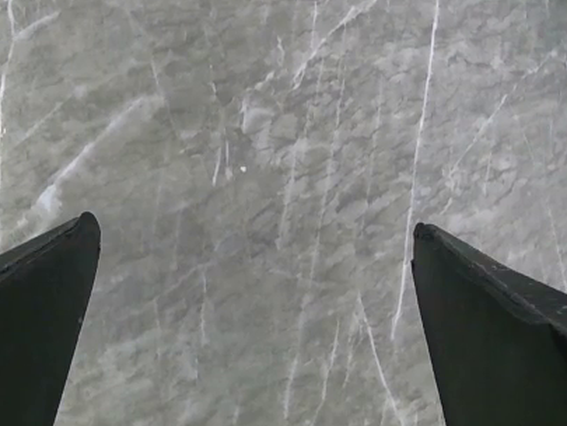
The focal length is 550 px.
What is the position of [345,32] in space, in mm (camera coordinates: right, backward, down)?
(45, -389, -131)

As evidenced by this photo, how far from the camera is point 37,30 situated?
303mm

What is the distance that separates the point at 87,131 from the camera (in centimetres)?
31.9

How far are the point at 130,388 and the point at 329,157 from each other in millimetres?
199

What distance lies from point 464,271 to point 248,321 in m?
0.273

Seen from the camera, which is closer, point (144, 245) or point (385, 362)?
point (144, 245)

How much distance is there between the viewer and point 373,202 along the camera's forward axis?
407mm

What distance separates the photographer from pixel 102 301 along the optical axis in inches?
12.96

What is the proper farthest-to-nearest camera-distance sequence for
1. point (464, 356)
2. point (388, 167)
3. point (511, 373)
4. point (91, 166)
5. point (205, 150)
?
1. point (388, 167)
2. point (205, 150)
3. point (91, 166)
4. point (464, 356)
5. point (511, 373)

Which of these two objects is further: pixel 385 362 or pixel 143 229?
pixel 385 362

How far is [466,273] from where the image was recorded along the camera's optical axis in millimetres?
109

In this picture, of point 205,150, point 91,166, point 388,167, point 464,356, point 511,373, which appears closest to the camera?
point 511,373

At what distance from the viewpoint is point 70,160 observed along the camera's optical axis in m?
0.316

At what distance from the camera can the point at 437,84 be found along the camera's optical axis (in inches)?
16.80

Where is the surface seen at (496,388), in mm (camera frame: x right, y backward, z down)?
(37, -99, 31)

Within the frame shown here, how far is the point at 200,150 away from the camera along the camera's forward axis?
349 mm

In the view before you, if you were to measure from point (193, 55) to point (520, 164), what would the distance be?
11.64 inches

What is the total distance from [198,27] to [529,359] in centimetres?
30.7

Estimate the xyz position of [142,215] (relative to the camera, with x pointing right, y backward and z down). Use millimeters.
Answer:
(-87, -336, 1)

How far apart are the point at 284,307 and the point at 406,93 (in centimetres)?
18.5

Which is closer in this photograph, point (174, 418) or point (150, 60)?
point (150, 60)

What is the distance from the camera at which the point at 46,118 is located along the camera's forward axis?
309 millimetres

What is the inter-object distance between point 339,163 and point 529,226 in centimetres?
19.9
